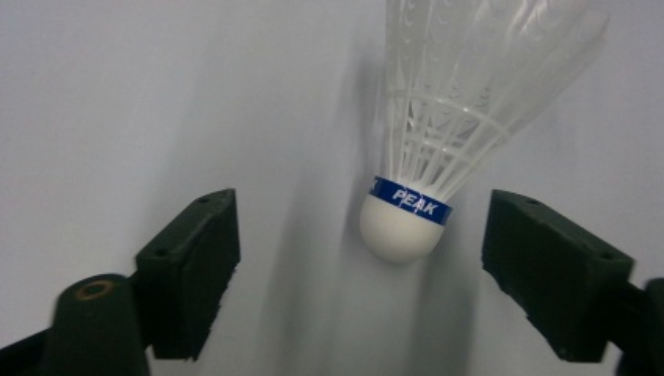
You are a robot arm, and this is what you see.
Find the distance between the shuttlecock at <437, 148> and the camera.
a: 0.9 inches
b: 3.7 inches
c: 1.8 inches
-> b
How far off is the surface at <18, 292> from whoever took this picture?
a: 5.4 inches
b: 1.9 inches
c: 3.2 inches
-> a
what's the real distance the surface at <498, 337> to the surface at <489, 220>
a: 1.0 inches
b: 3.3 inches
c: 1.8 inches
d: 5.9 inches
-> c
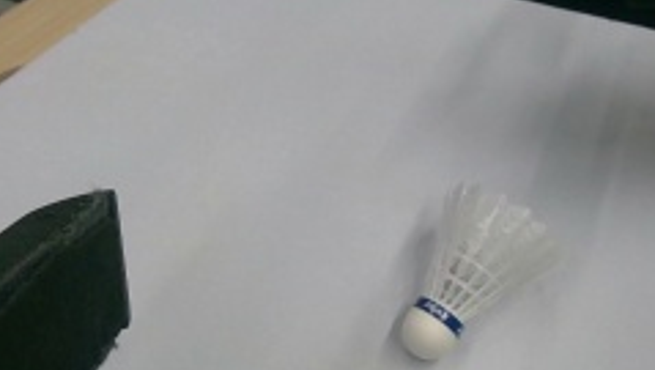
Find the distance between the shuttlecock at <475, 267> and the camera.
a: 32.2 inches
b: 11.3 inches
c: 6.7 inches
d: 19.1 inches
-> b
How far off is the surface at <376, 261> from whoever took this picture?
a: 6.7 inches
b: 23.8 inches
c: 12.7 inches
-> c
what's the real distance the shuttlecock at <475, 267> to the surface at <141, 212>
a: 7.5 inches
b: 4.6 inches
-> a
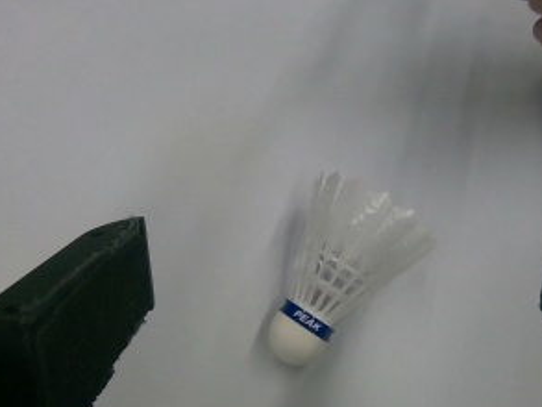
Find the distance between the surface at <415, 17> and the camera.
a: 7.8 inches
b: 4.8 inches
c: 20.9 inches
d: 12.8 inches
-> d
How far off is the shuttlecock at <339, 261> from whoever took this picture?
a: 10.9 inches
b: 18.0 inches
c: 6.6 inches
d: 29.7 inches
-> c
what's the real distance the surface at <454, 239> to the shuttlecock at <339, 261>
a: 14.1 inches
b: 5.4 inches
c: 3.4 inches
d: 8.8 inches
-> c
